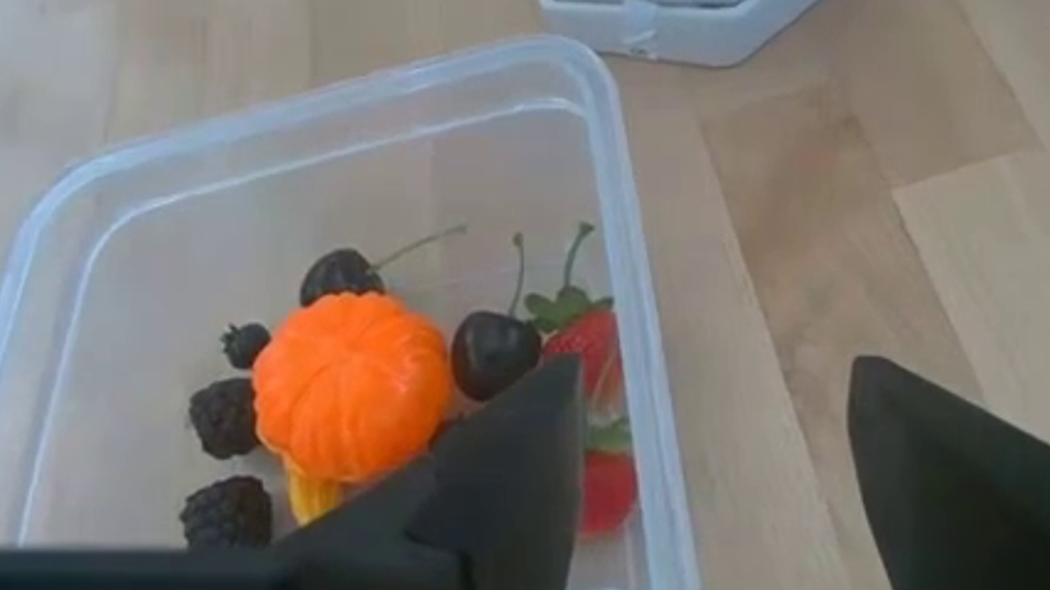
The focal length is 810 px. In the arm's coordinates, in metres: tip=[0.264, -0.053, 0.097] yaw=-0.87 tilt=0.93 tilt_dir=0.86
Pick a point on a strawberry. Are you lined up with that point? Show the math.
Strawberry: at (606, 465)
Going straight down, the gripper lands at: (776, 578)
Error right in the picture ≈ -0.038 m
Error up in the picture ≈ 0.024 m
Picture right, in the arm's axes = (cos(yaw), sin(yaw)) = (cos(-0.87), sin(-0.87)) = (0.645, -0.764)
Picture up, in the arm's axes = (-sin(yaw), cos(yaw)) = (0.764, 0.645)
Move = error right × picture right + error up × picture up = -0.038 × (0.645, -0.764) + 0.024 × (0.764, 0.645) = (-0.006, 0.045) m
Goal = tip + move = (0.264, -0.053) + (-0.006, 0.045) = (0.258, -0.008) m
Length of the move = √((-0.006)² + 0.045²) = 0.045 m
Lined up (within 0.02 m)? 0.045 ≥ 0.02, so no
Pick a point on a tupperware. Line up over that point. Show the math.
Tupperware: at (180, 229)
Going straight down, the gripper lands at: (776, 578)
Error right in the picture ≈ -0.154 m
Error up in the picture ≈ 0.089 m
Picture right, in the arm's axes = (cos(yaw), sin(yaw)) = (cos(-0.87), sin(-0.87)) = (0.645, -0.764)
Picture up, in the arm's axes = (-sin(yaw), cos(yaw)) = (0.764, 0.645)
Move = error right × picture right + error up × picture up = -0.154 × (0.645, -0.764) + 0.089 × (0.764, 0.645) = (-0.031, 0.175) m
Goal = tip + move = (0.264, -0.053) + (-0.031, 0.175) = (0.233, 0.122) m
Length of the move = √((-0.031)² + 0.175²) = 0.178 m
Already lined up (within 0.02 m)? 0.178 ≥ 0.02, so no
